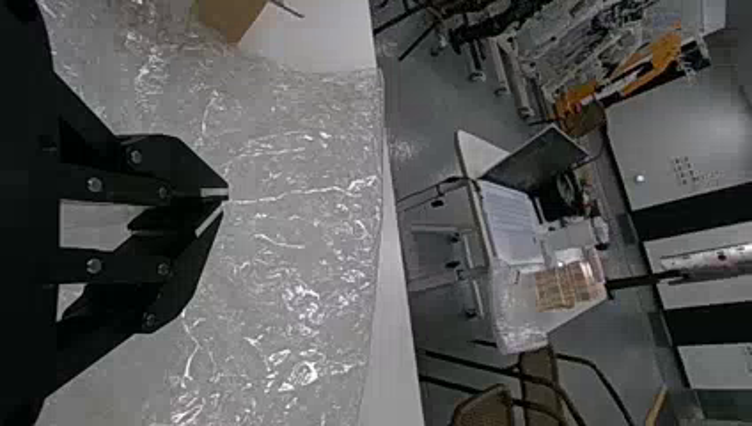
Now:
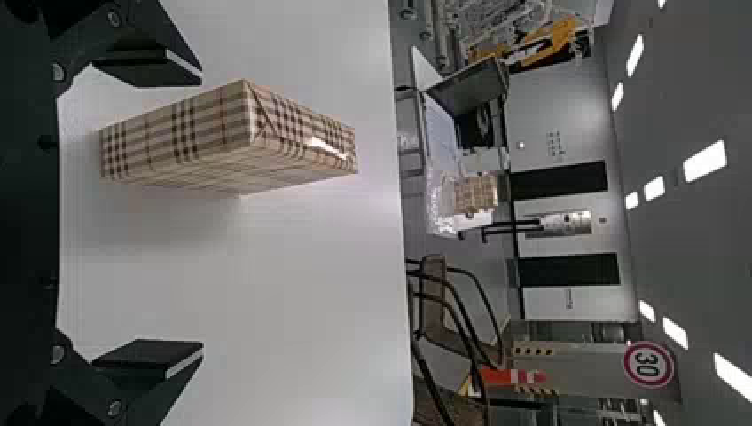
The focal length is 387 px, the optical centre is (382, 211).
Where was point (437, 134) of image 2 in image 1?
[503, 221]
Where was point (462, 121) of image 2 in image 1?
[538, 194]
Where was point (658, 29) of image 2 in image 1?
out of view
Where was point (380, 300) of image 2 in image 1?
out of view
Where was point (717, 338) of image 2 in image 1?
out of view
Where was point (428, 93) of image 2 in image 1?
[484, 178]
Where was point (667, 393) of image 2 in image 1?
out of view
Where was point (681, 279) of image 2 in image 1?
out of view
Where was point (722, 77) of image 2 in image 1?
out of view
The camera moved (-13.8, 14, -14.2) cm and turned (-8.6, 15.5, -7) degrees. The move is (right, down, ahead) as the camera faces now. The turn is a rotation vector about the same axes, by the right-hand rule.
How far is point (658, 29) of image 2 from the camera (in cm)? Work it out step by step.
Same point in image 1: out of view, so can't triangulate
Estimated depth ≈ 544.7 cm
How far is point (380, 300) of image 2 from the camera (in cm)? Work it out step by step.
Same point in image 1: out of view, so can't triangulate
Estimated depth ≈ 52.6 cm
